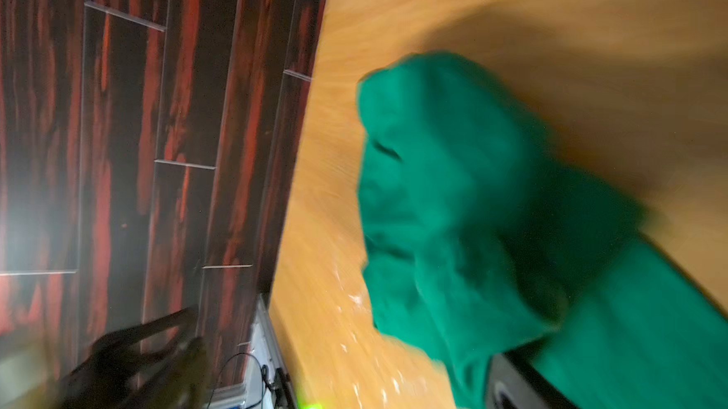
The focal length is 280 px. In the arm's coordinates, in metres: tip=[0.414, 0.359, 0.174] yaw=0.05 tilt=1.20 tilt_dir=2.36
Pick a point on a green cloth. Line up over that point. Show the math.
Green cloth: pixel (575, 302)
Where the gripper would land: (553, 316)
Gap right in the picture ≈ 0.016 m
Gap up in the picture ≈ 0.009 m
Picture right, in the arm's axes = (cos(yaw), sin(yaw)) = (cos(0.05), sin(0.05)) = (0.999, 0.050)
Picture up, in the arm's axes = (-sin(yaw), cos(yaw)) = (-0.050, 0.999)
Move = gap right × picture right + gap up × picture up = 0.016 × (0.999, 0.050) + 0.009 × (-0.050, 0.999) = (0.016, 0.010) m
Target = tip + move = (0.414, 0.359) + (0.016, 0.010) = (0.430, 0.369) m
Length of the move = √(0.016² + 0.010²) = 0.019 m
Lined up to begin with (within 0.02 m)? 0.019 < 0.02, so yes
